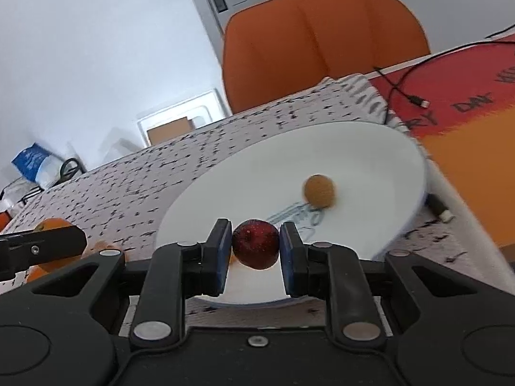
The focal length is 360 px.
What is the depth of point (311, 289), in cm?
9.3
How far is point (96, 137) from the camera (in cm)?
190.5
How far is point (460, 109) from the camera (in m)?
0.345
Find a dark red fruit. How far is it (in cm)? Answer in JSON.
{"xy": [256, 244], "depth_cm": 12.2}
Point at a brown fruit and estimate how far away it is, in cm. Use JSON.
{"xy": [320, 191], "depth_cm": 26.6}
